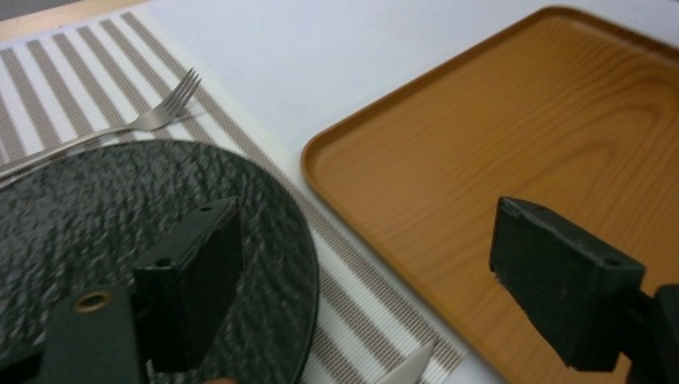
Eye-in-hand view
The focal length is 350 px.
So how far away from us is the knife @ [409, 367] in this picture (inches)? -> 7 inches
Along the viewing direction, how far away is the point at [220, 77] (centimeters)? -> 32 centimeters
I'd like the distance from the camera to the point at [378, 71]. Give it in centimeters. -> 33 centimeters
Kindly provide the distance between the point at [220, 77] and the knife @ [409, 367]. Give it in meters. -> 0.28 meters
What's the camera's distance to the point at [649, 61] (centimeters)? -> 35 centimeters
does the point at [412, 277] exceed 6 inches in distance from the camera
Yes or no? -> Yes
